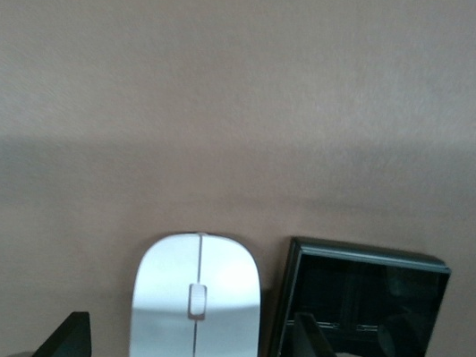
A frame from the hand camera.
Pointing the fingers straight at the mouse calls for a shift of 3 mm to the right and 20 mm up.
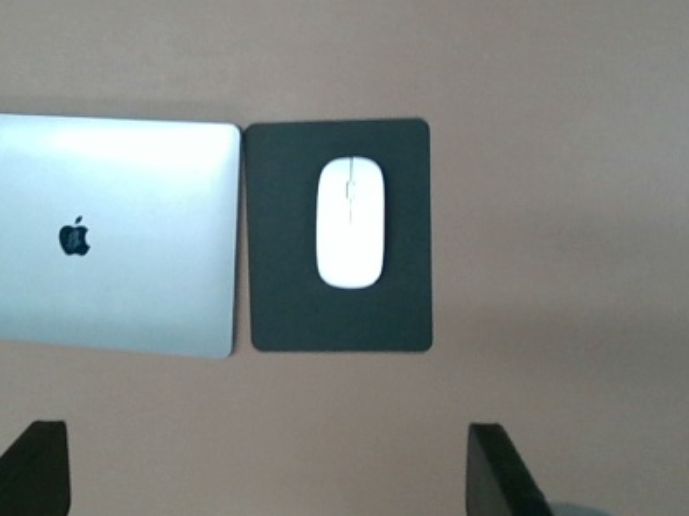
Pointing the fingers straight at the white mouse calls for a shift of 46 mm to the right and 35 mm up.
